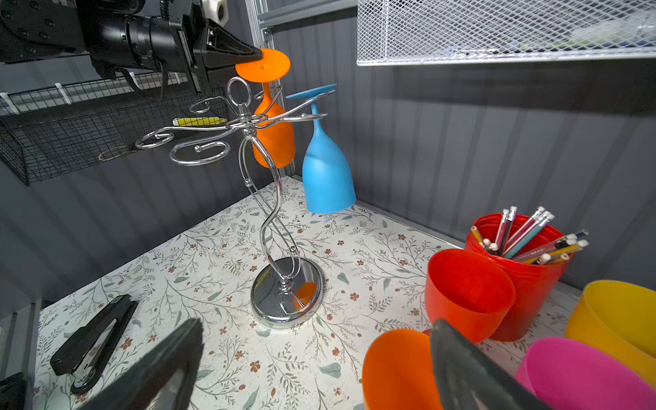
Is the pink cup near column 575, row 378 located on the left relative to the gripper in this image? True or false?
False
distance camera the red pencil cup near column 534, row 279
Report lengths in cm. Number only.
28.0
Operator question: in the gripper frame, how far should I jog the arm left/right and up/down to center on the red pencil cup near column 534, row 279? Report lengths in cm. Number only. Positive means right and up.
+26.9, -12.0
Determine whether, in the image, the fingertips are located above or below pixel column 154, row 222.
Below
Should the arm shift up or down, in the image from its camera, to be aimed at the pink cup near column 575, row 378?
down
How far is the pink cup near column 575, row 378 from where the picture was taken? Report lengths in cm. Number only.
20.0
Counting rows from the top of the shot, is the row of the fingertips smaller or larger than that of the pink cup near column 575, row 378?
Smaller
